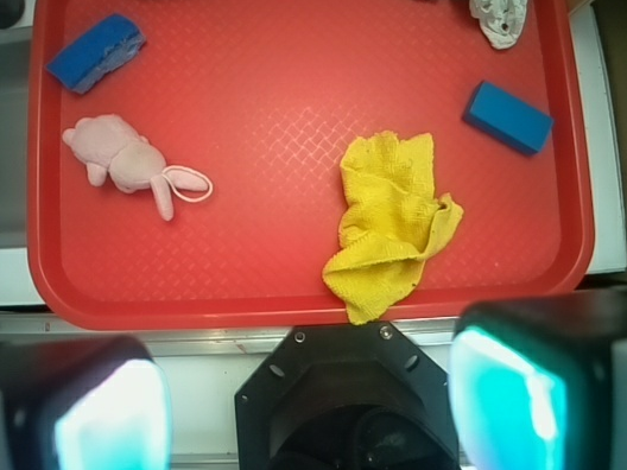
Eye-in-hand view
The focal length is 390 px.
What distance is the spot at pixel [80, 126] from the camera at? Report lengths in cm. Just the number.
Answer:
25.4
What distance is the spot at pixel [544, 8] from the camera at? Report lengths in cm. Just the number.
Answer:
28.0
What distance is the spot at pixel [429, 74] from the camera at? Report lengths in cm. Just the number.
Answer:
28.7
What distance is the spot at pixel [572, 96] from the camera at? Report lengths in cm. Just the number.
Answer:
27.1
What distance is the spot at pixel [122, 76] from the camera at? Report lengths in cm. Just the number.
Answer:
28.1
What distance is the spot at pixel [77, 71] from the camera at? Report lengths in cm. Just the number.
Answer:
26.3
